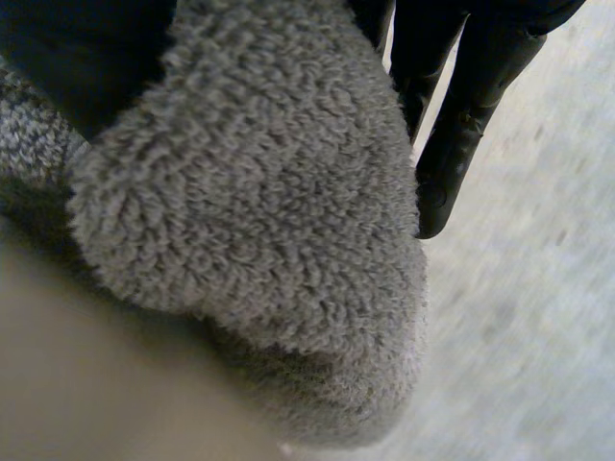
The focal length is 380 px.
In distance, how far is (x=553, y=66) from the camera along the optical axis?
47.0 cm

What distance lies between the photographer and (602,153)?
0.445 m

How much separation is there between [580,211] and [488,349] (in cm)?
19.5

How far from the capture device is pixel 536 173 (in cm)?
46.0

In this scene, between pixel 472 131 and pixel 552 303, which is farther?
pixel 552 303

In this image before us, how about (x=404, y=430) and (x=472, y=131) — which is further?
(x=404, y=430)

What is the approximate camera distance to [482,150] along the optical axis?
48.0 cm

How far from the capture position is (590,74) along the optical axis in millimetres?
458

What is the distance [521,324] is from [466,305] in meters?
0.062

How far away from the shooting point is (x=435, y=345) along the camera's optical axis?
1.490ft

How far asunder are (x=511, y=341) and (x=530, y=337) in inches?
0.83

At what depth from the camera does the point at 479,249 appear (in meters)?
0.461

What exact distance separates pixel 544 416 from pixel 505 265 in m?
0.169

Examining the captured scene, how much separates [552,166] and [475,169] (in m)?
0.087

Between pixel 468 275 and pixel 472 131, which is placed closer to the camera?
pixel 472 131

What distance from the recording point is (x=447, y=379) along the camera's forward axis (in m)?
0.444

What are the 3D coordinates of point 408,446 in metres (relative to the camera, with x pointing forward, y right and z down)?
(0.441, 0.123, 0.257)

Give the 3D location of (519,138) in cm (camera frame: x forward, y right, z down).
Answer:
(47.2, 27.0, -11.1)

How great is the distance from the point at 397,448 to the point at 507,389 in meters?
0.145

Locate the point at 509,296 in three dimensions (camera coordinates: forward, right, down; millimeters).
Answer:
(444, 243, 81)

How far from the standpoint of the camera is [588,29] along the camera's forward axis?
0.468 meters
